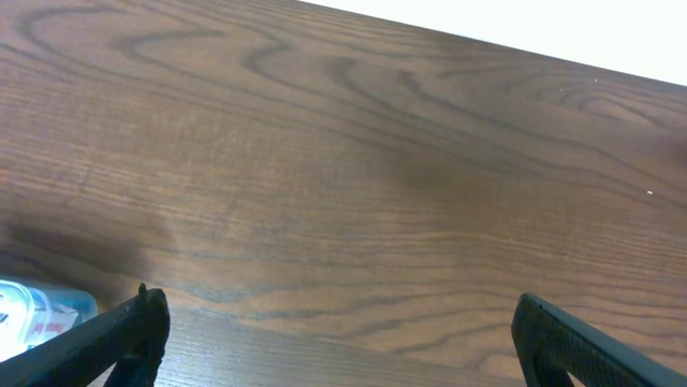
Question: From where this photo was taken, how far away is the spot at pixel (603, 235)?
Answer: 356 millimeters

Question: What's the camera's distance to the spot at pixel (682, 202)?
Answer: 374 millimeters

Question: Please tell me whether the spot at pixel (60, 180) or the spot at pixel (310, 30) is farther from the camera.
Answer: the spot at pixel (310, 30)

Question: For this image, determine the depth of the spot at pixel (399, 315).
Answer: 318 millimeters

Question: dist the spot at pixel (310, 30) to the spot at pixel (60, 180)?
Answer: 295 millimeters

